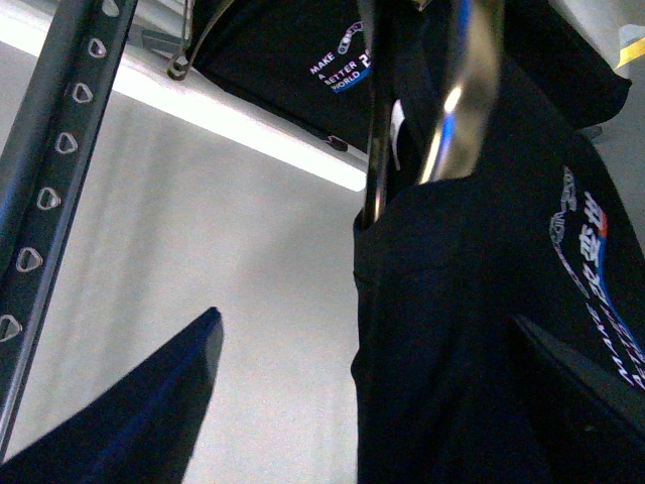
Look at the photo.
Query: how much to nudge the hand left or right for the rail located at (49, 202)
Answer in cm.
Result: Looks like 23.3 centimetres left.
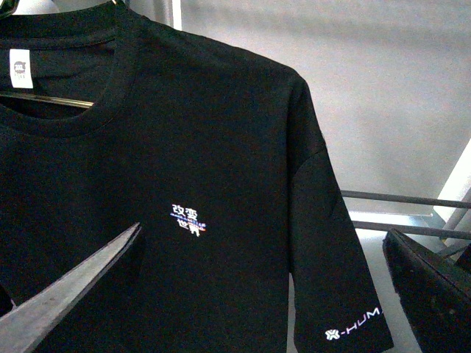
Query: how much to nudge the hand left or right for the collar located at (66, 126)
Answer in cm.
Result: Looks like 16.4 centimetres left.
